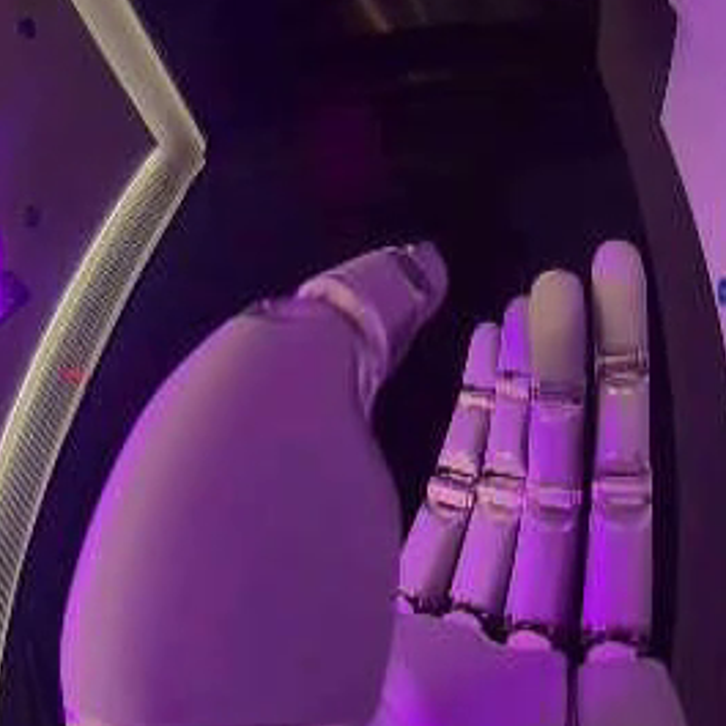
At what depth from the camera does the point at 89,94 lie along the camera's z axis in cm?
116.7

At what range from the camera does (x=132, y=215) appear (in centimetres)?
133.8

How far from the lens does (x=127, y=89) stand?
1.275 metres

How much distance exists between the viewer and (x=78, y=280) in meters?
1.207
